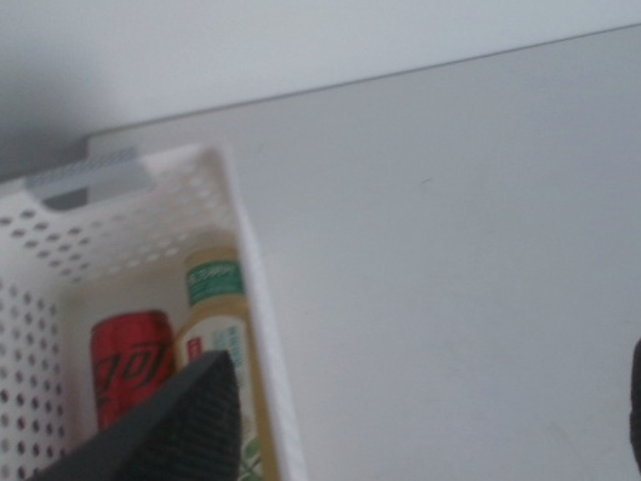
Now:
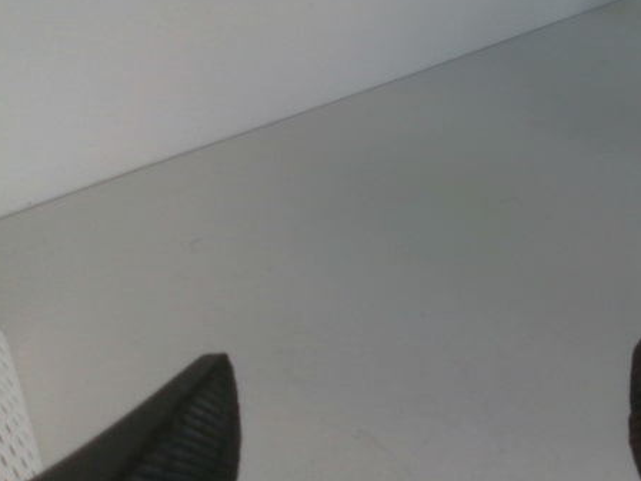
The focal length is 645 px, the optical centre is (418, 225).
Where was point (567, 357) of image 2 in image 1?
out of view
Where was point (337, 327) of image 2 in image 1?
[568, 320]
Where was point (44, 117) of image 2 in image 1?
[322, 30]
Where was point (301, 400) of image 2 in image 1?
[528, 386]
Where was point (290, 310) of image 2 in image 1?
[525, 288]
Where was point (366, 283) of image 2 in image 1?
[601, 278]
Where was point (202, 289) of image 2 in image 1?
[443, 240]
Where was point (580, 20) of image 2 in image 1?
out of view
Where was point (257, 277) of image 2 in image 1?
[496, 242]
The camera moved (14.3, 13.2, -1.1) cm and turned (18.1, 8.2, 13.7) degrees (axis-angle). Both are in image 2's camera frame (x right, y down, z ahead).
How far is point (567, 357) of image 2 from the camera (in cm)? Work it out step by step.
Match in image 1: out of view, so can't triangulate
Depth ≈ 46.5 cm
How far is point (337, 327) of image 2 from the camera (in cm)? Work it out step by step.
Match in image 1: (568, 320)
Lens distortion: small
Corrected for the turn = (568, 320) rotated by (-18.1, -8.2, -13.7) degrees = (528, 507)
Disparity in x = 528 - 337 = 191 px
Pixels from centre = 528 - 418 = 110 px
Depth = (focal length · move right - pixels from centre · move ahead) / disparity = (645 · 14.3 - 110 · (-1.1)) / 191 = (9223.5 - (-121)) / 191 = 9344.5 / 191 = 48.9 cm
